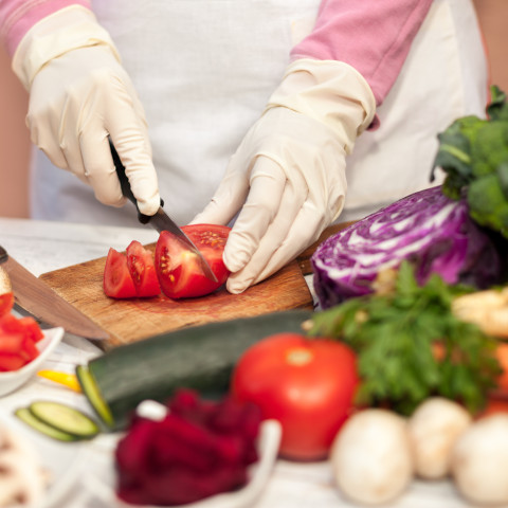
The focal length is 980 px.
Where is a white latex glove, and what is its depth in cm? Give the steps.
Pixel: (290, 169)
Edge pixels: (229, 290), (345, 64)
Size in the image = sqrt((345 - 229)^2 + (290 - 64)^2) = 254 px
Physical size: about 23.4 cm
Distance = focal length * physical size / size in the image = 980 * 23.4 / 254 = 90.3 cm
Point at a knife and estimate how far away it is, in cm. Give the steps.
Pixel: (159, 216)
Edge pixels: (109, 141), (216, 282)
Size in the image = sqrt((216 - 109)^2 + (282 - 141)^2) = 177 px
Physical size: about 15.9 cm
Distance = focal length * physical size / size in the image = 980 * 15.9 / 177 = 88.0 cm
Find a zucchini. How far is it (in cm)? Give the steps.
Pixel: (176, 363)
Edge pixels: (85, 395), (311, 312)
Size in the image = sqrt((311 - 85)^2 + (395 - 312)^2) = 241 px
Physical size: about 14.6 cm
Distance = focal length * physical size / size in the image = 980 * 14.6 / 241 = 59.4 cm
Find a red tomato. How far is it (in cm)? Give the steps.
Pixel: (300, 389)
Edge pixels: (262, 340), (334, 436)
Size in the image = sqrt((334 - 262)^2 + (436 - 340)^2) = 120 px
Physical size: about 6.6 cm
Distance = focal length * physical size / size in the image = 980 * 6.6 / 120 = 53.9 cm
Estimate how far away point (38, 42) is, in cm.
93.8
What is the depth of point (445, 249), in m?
0.65
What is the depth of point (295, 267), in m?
0.90
